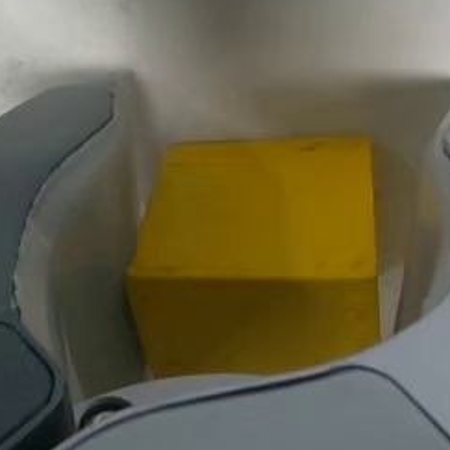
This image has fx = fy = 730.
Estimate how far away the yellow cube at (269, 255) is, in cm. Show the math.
Real span ≈ 4.0 cm
Endpoints: (133, 260), (379, 252)
Span in pixels = √((379 − 133)² + (260 − 252)²) = 246 px
Depth = focal length × real span ÷ span in pixels = 730 × 4.0 ÷ 246 = 11.9 cm
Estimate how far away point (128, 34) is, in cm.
13.8
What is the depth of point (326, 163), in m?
0.133
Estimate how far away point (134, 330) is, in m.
0.131
